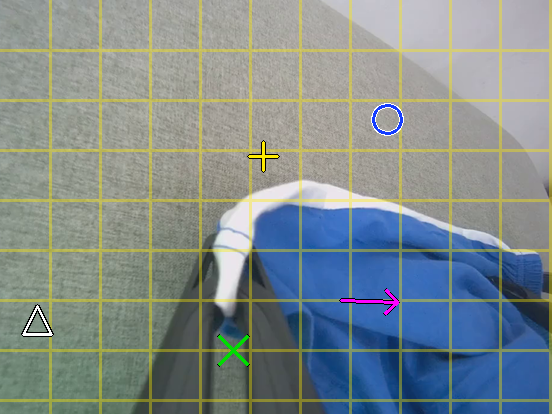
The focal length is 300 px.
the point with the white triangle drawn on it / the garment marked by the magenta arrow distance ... 142 mm
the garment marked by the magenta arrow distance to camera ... 142 mm
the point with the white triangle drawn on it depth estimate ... 87 mm
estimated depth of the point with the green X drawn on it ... 121 mm
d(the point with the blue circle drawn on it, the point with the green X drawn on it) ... 208 mm
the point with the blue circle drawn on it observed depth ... 246 mm
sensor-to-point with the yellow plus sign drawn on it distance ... 156 mm
